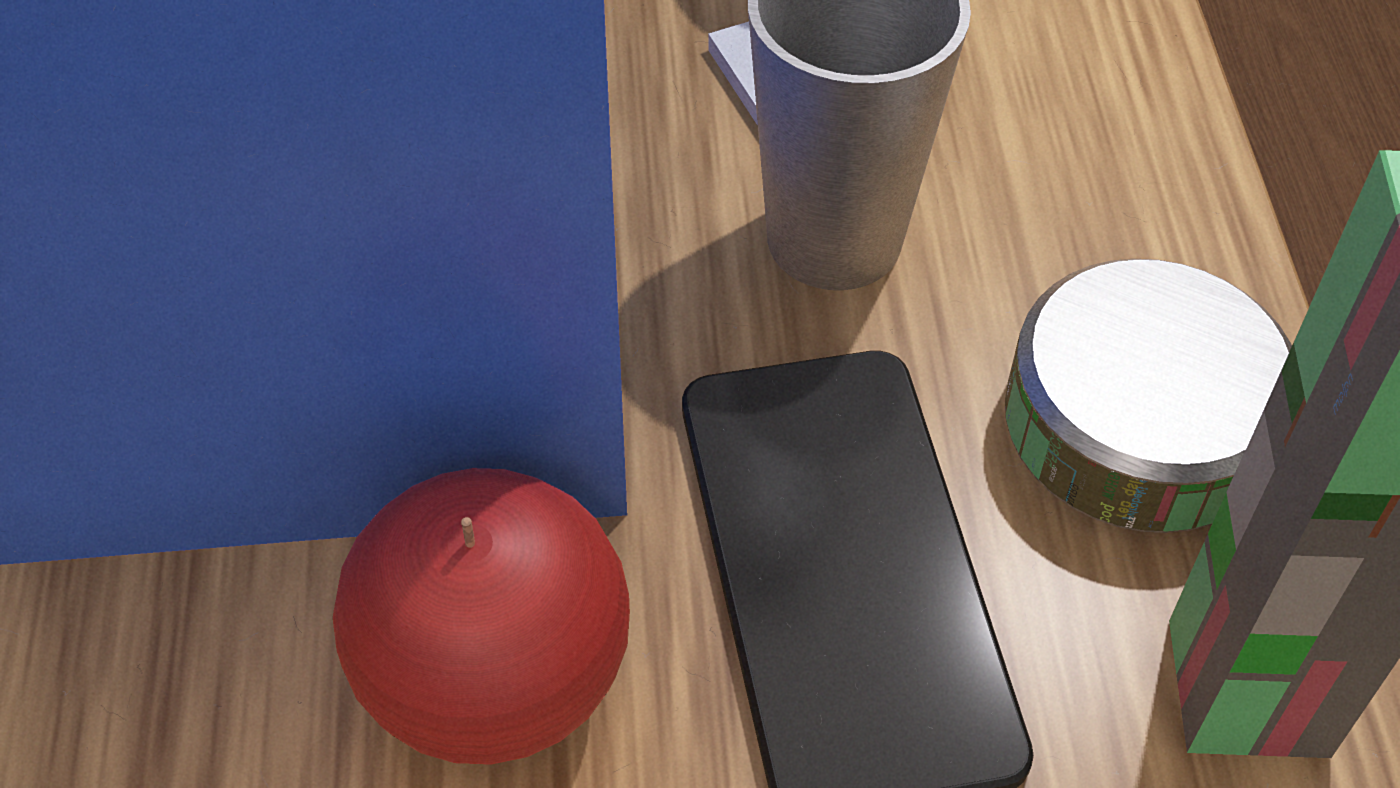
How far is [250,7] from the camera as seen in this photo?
370 mm

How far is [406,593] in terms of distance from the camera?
1.460 ft

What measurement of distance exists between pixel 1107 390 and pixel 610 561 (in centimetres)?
16.1

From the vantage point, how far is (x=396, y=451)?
502 millimetres

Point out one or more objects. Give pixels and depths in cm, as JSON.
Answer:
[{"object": "can", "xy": [1141, 390], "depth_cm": 52.7}, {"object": "cup", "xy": [848, 126], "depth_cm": 52.2}]

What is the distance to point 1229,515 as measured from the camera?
461mm

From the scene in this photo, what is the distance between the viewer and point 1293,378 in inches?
16.26

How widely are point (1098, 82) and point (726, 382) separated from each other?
0.656 feet

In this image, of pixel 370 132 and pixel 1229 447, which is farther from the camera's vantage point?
pixel 1229 447

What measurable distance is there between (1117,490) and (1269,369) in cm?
6.0

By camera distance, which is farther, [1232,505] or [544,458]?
[544,458]

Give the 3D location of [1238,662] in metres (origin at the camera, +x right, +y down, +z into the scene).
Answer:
(0.137, 0.068, 0.452)

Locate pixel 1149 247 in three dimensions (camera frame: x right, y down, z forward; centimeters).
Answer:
(15.3, -5.0, 60.7)

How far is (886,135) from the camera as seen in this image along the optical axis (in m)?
0.527

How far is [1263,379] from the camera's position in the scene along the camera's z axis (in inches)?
20.84

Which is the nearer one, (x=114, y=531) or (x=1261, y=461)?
(x=1261, y=461)

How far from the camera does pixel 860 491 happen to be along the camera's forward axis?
0.537 metres

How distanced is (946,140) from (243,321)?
28.4cm
